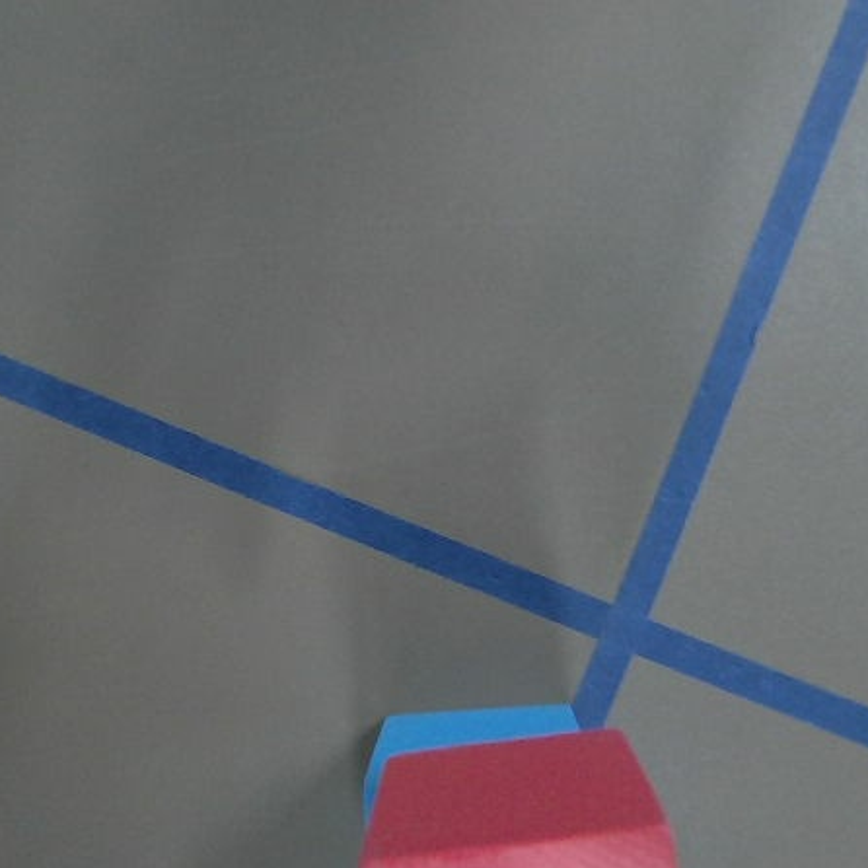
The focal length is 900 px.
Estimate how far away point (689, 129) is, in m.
0.235
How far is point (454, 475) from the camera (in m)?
0.237
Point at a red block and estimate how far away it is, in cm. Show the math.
Pixel: (542, 835)
Edge pixels: (368, 831), (670, 831)
Apparent size = 670 − 368 = 302 px
Real size ≈ 4.9 cm
Depth = focal length × real size ÷ apparent size = 900 × 4.9 ÷ 302 = 14.6 cm
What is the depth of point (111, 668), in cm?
23.6
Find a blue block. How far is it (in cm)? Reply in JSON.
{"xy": [493, 724], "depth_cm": 22.9}
